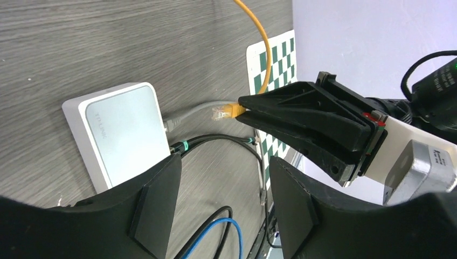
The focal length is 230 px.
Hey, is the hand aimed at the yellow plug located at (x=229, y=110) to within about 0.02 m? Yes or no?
no
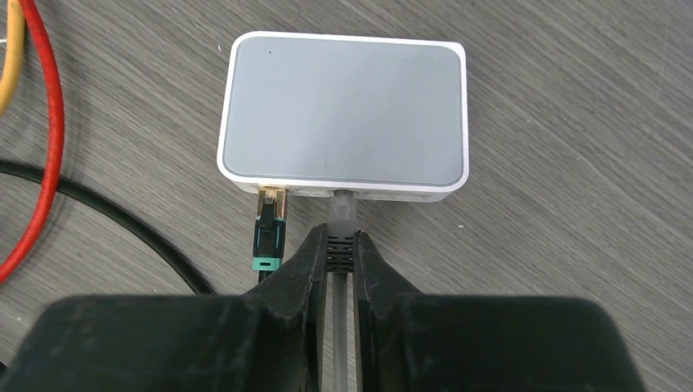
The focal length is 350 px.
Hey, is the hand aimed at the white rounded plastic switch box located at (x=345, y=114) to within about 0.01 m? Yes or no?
no
